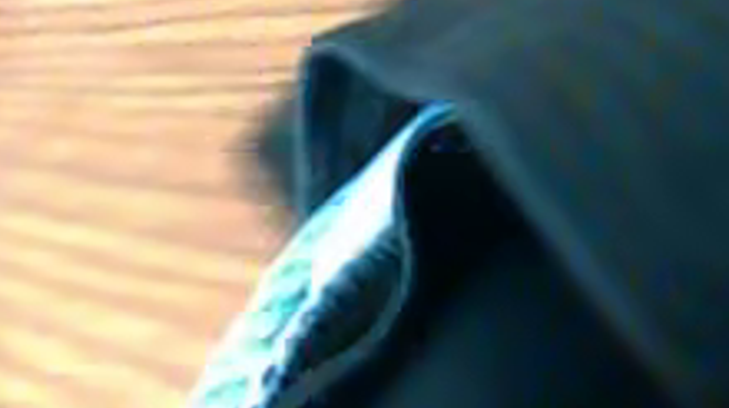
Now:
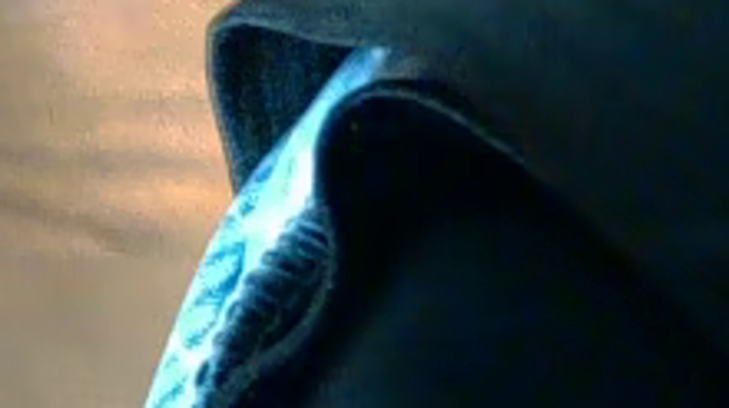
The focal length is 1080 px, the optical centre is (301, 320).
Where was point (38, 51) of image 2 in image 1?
out of view
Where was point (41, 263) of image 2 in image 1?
out of view
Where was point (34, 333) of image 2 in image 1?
out of view
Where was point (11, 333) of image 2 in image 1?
out of view
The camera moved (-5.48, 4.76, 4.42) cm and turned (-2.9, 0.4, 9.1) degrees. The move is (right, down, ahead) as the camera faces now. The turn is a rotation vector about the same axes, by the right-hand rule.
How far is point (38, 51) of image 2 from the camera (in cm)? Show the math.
Same point in image 1: out of view, so can't triangulate
Depth by eye: about 30.7 cm
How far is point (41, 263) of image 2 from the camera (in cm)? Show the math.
Same point in image 1: out of view, so can't triangulate
Depth by eye: about 32.5 cm
